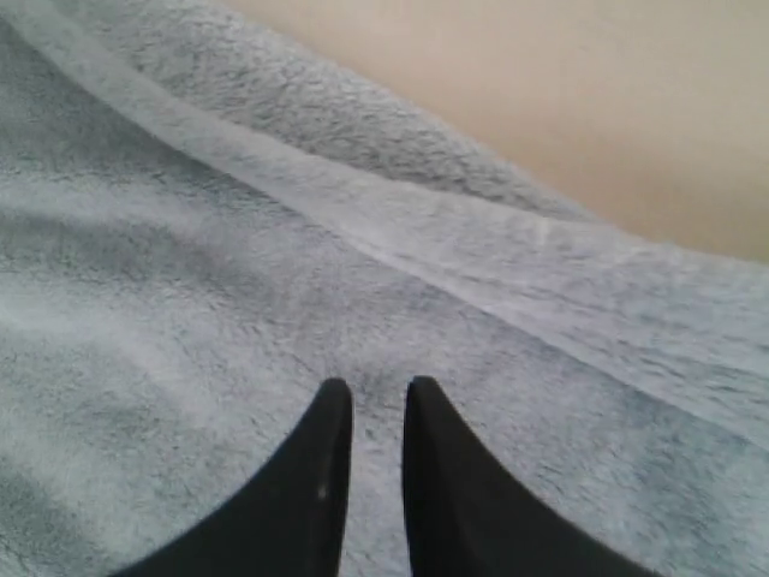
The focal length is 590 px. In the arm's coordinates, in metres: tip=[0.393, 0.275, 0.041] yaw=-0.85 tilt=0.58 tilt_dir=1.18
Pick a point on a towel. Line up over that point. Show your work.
Towel: at (238, 225)
Where the gripper would land: (418, 404)
Offset right in the image ≈ -0.059 m
Offset up in the image ≈ 0.052 m
Image right, in the arm's axes = (cos(yaw), sin(yaw)) = (cos(-0.85), sin(-0.85)) = (0.660, -0.751)
Image up, in the arm's axes = (-sin(yaw), cos(yaw)) = (0.751, 0.660)
Move = offset right * image right + offset up * image up = -0.059 * (0.660, -0.751) + 0.052 * (0.751, 0.660) = (0.000, 0.079) m
New position = tip + move = (0.393, 0.275) + (0.000, 0.079) = (0.393, 0.354) m
Distance to move = sqrt(0.000^2 + 0.079^2) = 0.079 m
Lined up before moving (within 0.02 m)? 0.079 >= 0.02, so no
